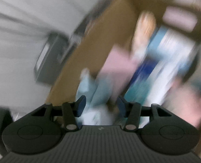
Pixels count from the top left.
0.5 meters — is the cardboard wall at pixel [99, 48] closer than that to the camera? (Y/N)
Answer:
Y
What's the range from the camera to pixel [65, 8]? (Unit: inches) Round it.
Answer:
about 36 inches
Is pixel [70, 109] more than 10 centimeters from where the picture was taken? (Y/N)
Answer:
N
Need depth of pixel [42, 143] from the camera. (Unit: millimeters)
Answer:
about 41 millimeters
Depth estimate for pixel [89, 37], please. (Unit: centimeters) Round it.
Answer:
about 21 centimeters
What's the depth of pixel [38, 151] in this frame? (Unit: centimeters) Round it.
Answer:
about 4 centimeters
